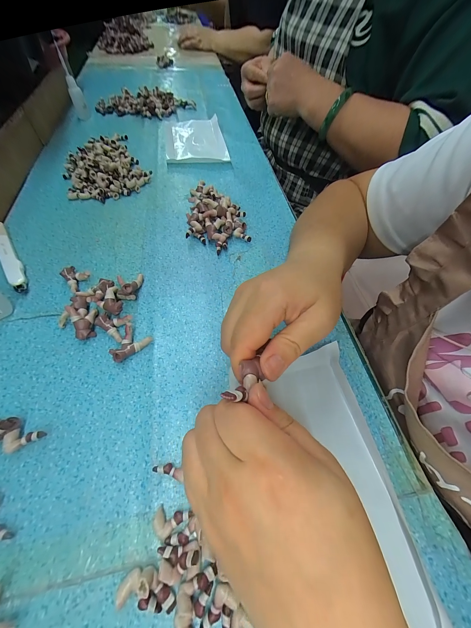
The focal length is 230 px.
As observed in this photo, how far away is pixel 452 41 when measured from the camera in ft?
0.913

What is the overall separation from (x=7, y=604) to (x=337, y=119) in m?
0.614

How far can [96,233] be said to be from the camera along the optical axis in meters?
0.313

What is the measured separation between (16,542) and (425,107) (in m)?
0.620

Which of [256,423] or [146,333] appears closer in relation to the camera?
[256,423]

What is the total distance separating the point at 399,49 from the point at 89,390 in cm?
58.0

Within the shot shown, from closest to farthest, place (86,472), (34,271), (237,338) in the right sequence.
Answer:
1. (237,338)
2. (86,472)
3. (34,271)

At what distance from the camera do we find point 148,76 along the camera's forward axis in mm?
747

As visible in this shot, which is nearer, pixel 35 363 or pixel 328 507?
pixel 328 507

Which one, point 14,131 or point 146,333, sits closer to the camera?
point 146,333

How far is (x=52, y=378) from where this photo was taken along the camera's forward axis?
21.0 centimetres

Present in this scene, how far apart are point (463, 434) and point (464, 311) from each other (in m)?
0.110

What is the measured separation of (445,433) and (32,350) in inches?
16.07

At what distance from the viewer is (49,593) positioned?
142 mm

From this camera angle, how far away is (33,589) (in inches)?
5.63

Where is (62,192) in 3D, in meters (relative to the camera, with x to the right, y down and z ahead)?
(-0.272, -0.190, 0.356)

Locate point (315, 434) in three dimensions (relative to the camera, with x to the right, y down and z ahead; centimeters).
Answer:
(7.1, 10.6, 20.1)

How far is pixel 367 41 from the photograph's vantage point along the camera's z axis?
13.12 inches

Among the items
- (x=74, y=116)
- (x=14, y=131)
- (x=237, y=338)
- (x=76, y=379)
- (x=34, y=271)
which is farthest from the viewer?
(x=74, y=116)

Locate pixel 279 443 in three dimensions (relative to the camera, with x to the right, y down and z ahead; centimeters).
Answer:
(2.0, 5.9, 10.4)

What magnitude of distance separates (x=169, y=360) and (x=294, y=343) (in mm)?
134

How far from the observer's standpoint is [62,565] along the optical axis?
0.149 meters

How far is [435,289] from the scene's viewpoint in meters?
0.214
